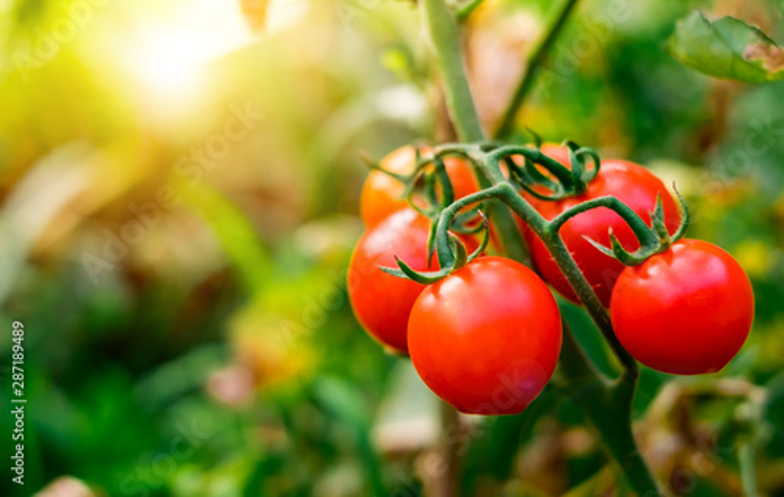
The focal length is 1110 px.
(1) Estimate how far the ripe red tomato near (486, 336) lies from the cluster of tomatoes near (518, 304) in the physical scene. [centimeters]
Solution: 1.0 centimeters
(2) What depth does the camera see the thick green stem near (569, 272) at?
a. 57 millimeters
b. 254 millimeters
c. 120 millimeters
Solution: b
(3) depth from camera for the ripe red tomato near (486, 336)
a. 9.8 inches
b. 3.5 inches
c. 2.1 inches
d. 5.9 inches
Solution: a
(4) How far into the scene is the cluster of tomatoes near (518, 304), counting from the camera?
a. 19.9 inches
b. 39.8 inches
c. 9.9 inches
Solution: c
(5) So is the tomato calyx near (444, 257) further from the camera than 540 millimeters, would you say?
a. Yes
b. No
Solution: b
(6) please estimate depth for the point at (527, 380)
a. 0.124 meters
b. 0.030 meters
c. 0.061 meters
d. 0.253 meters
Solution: d
